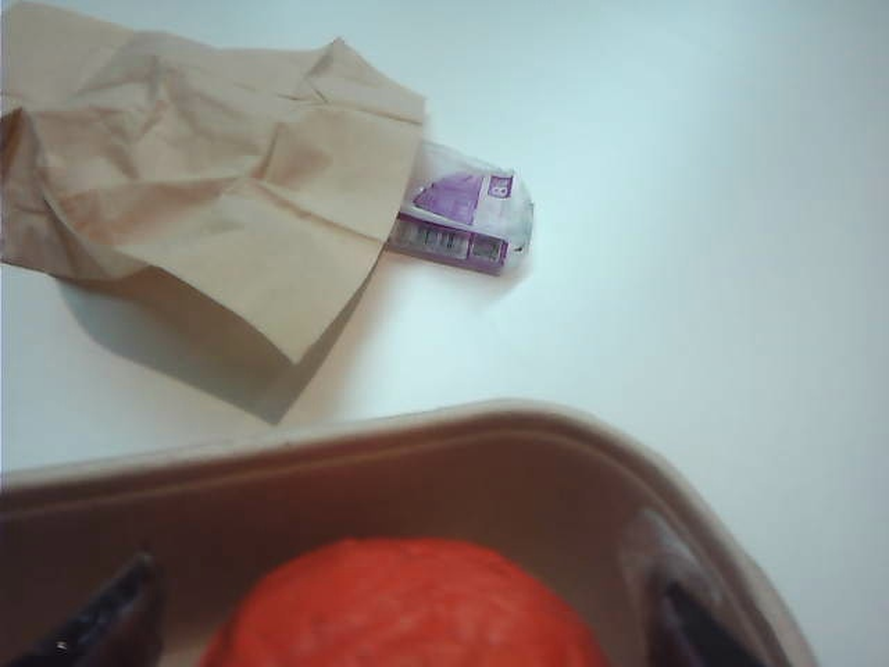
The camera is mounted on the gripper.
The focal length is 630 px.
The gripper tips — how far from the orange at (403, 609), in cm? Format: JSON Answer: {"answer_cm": 1.0}
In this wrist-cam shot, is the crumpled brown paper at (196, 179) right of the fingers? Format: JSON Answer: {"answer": false}
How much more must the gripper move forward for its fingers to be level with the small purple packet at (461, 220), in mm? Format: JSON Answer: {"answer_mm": 174}
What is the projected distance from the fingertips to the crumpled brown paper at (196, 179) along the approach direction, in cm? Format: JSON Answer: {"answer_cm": 13.9}
